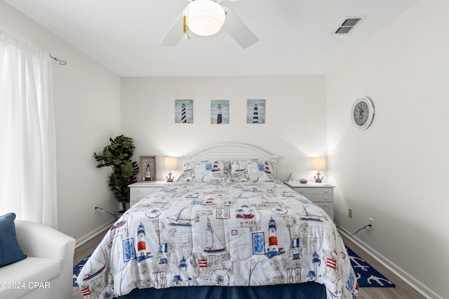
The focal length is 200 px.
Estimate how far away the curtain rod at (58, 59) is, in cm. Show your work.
Edges: (49, 55), (67, 63)
Real span ≈ 23.8 cm
Span in the image = sqrt((67 - 49)^2 + (63 - 55)^2) = 20 px
Distance from the camera = focal length * real span / span in the image = 200 * 23.8 / 20 = 238.0 cm
